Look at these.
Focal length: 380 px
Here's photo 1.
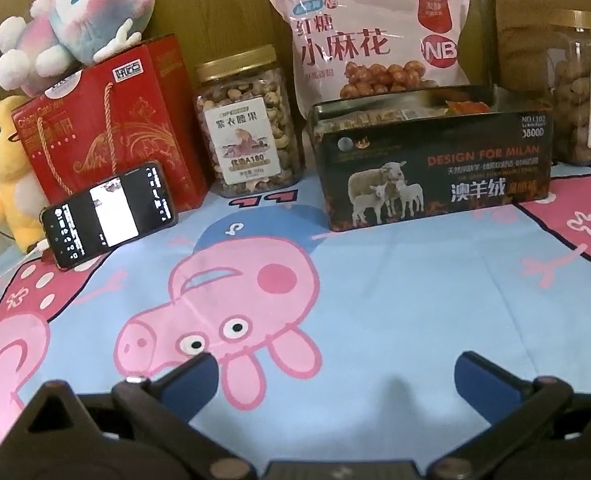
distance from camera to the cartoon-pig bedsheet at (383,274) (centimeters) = 25.5
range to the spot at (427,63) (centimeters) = 36.2
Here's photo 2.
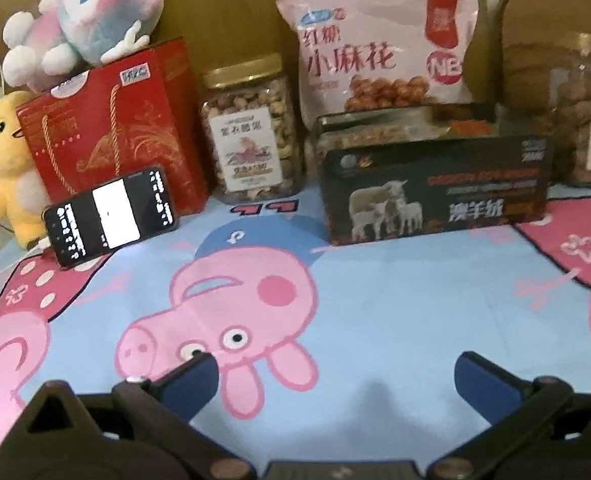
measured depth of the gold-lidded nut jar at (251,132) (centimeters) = 37.9
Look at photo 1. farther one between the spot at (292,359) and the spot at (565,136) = spot at (565,136)
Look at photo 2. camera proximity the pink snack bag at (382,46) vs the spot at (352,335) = spot at (352,335)
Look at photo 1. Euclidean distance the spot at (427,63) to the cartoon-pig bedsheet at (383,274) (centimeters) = 25.6
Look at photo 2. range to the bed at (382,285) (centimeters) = 26.7
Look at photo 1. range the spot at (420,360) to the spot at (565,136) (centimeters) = 31.4
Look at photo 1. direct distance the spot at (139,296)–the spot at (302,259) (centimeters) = 14.5
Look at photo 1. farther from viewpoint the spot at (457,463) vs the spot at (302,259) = spot at (302,259)
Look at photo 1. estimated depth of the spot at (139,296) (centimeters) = 30.3
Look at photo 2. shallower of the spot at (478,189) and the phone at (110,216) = spot at (478,189)
